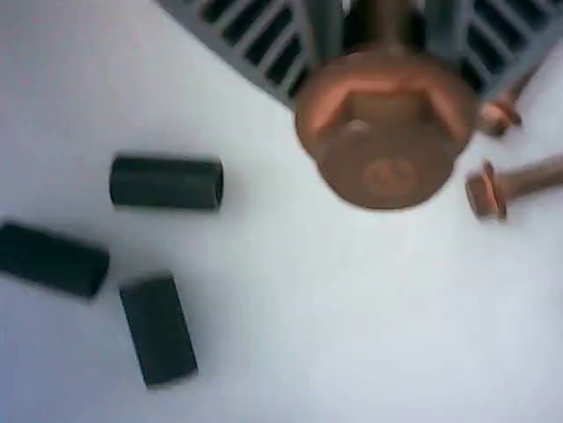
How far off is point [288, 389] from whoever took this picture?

30.5 cm or so.

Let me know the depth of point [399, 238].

That's 32.1 cm.

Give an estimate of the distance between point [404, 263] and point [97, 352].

Approximately 25.1 cm.

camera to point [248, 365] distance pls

Maybe 30.8 cm.

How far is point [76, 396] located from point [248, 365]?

13.4 cm or so.

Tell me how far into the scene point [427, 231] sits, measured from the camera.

Close to 32.2 cm.

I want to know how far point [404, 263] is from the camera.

That's 31.8 cm.

